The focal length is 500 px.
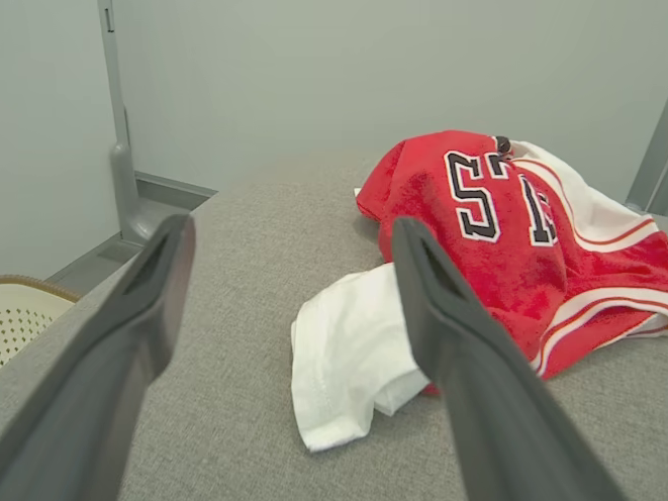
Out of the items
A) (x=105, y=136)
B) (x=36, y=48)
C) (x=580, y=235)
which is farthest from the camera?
(x=105, y=136)

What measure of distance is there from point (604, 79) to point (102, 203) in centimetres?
81.6

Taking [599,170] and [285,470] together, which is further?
[599,170]

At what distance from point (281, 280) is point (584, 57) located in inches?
24.64

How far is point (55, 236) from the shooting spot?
74.0 cm

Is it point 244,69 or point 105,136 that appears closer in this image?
point 105,136

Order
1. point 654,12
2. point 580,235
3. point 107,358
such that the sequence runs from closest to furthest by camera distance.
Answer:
point 107,358 < point 580,235 < point 654,12

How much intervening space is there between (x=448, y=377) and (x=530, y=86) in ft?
2.61

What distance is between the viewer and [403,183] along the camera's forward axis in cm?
34.4

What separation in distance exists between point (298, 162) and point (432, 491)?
0.37m

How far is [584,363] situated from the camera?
315mm

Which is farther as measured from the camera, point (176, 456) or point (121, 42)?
point (121, 42)

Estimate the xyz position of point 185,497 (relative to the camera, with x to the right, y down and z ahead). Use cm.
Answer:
(-7.1, 11.7, 23.6)

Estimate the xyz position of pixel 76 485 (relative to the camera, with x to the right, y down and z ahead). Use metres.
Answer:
(-0.032, 0.029, 0.060)

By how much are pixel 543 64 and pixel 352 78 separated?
0.29m

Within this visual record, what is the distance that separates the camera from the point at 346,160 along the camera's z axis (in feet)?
1.79

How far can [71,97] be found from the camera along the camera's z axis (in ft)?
2.23

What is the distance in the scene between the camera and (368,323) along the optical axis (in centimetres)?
27.0

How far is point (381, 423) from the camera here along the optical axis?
0.27m

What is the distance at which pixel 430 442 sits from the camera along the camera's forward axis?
266 millimetres

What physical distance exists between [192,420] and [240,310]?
8.3 cm

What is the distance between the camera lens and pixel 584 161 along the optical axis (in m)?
0.81

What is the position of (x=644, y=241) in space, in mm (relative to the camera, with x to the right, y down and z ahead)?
(219, -7, 374)
